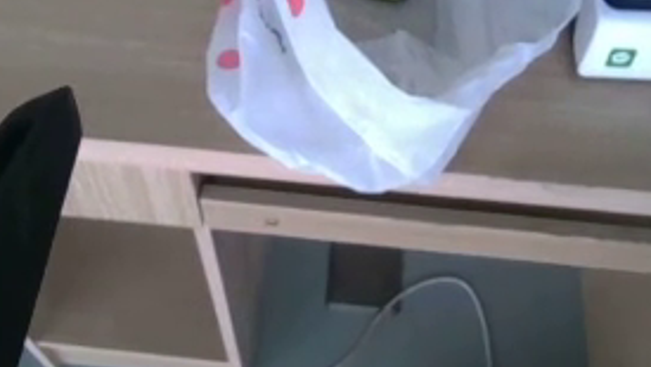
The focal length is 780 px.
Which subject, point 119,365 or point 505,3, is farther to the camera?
point 119,365

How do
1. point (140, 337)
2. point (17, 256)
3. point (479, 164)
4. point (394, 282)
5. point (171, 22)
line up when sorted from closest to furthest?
point (17, 256) → point (479, 164) → point (171, 22) → point (140, 337) → point (394, 282)

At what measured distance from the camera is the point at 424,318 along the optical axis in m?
1.152

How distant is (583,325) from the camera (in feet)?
3.793

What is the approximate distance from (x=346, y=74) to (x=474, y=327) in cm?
80.8

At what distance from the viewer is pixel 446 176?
482mm

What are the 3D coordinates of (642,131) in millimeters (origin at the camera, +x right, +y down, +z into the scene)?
(199, -33, 504)

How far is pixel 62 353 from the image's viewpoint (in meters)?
1.033

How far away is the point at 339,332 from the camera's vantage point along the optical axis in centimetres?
113.6

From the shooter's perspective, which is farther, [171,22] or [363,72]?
[171,22]

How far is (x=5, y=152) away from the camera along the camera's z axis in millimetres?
104

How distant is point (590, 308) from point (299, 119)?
0.817 meters

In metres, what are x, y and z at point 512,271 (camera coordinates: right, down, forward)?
(0.276, 0.131, 1.200)

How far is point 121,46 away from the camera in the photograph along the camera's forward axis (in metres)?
0.525

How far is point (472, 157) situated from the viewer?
1.601ft

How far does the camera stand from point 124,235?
107.6 centimetres

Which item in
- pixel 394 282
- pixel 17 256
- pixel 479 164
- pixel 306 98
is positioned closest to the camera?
pixel 17 256

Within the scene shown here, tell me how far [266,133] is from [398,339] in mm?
745

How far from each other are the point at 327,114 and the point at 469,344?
769 mm

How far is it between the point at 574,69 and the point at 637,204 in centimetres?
10.0

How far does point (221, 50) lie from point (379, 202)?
174mm

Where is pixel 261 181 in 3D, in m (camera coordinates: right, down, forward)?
(-0.048, -0.001, 0.576)
